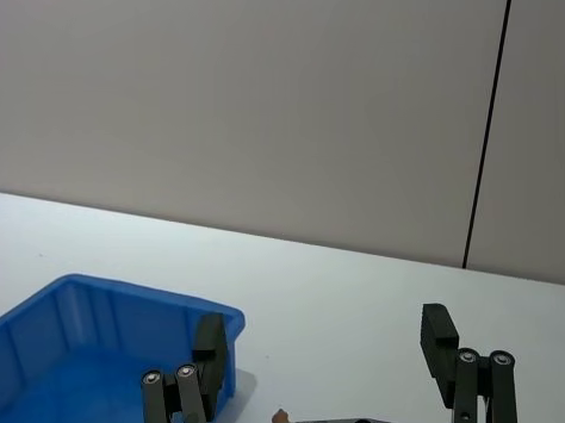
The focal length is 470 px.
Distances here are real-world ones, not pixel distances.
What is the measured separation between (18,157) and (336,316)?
560mm

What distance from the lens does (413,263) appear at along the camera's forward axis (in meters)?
0.575

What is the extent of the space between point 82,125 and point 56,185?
0.121 m

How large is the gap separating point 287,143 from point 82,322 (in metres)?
0.303

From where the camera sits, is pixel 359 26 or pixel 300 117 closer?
pixel 359 26

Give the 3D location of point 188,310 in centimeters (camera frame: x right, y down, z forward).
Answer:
(-7.5, 8.0, 38.5)

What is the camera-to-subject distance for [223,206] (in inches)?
25.74

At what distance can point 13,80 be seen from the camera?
68.1 centimetres

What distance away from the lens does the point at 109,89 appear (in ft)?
2.088

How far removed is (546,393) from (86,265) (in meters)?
0.507

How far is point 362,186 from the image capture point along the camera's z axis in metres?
0.575

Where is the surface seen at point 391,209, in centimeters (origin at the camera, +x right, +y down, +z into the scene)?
(13.5, -0.3, 57.4)

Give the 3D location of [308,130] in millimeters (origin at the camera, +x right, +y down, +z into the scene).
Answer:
(32, -99, 571)

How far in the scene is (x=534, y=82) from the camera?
1.513 feet

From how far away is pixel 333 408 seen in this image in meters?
0.380

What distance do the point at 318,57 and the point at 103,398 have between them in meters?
0.403

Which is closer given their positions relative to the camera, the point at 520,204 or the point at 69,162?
the point at 520,204

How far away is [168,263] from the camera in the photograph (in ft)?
1.910

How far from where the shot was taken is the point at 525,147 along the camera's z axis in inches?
19.27

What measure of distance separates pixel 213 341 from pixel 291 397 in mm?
262

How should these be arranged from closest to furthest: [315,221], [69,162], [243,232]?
[315,221] < [243,232] < [69,162]

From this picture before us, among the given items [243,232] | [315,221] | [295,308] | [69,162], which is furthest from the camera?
[69,162]

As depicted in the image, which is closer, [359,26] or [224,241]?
[359,26]
